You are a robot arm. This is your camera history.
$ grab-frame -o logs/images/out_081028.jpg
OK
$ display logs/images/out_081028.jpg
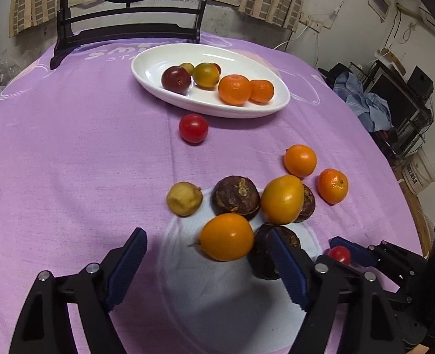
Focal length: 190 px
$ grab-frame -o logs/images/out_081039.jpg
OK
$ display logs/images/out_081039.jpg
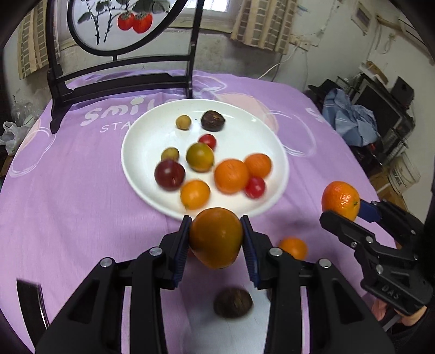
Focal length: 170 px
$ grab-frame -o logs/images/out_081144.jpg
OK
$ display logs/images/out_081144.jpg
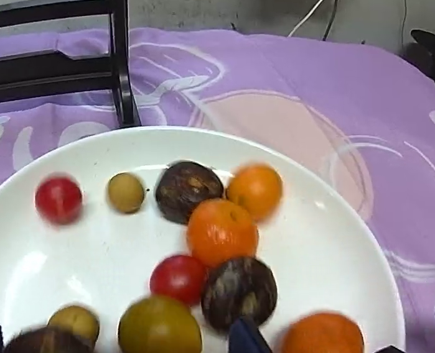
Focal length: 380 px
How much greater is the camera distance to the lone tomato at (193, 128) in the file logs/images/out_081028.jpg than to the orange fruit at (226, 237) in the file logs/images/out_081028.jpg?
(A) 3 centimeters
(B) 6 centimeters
(B) 6 centimeters
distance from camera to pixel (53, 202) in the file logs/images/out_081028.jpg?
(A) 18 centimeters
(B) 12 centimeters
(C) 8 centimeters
(B) 12 centimeters
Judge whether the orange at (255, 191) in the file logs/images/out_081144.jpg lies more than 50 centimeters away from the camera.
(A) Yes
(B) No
(B) No
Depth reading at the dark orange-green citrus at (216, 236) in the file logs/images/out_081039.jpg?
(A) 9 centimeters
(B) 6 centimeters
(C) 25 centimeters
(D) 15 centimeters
(A) 9 centimeters
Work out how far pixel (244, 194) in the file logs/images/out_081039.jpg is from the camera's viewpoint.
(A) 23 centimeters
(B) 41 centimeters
(A) 23 centimeters
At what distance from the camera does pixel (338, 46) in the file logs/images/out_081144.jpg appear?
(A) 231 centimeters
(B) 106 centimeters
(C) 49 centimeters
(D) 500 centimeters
(C) 49 centimeters
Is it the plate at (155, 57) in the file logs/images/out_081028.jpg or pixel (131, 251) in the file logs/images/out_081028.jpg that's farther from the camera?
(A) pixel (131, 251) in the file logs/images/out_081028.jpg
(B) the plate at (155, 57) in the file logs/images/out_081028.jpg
(B) the plate at (155, 57) in the file logs/images/out_081028.jpg
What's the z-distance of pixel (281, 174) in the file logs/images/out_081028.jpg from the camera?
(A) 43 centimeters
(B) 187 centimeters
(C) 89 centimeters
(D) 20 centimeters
(D) 20 centimeters
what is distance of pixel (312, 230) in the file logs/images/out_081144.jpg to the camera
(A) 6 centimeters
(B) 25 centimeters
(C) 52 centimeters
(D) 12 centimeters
(B) 25 centimeters
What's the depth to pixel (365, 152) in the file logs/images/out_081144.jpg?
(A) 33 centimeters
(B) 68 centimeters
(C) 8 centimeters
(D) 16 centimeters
(A) 33 centimeters
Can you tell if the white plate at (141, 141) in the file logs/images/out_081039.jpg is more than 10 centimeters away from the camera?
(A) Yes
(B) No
(A) Yes
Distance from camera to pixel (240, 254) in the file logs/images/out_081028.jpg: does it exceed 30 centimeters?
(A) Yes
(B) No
(B) No
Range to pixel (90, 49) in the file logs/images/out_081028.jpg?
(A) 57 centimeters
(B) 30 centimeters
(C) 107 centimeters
(B) 30 centimeters
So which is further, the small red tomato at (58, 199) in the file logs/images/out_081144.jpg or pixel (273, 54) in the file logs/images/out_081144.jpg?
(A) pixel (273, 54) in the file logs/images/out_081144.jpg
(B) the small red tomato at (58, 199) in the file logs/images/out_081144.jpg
(A) pixel (273, 54) in the file logs/images/out_081144.jpg
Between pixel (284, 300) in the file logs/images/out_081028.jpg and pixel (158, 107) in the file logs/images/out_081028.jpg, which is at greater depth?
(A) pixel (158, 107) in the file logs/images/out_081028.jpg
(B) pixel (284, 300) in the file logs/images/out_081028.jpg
(A) pixel (158, 107) in the file logs/images/out_081028.jpg
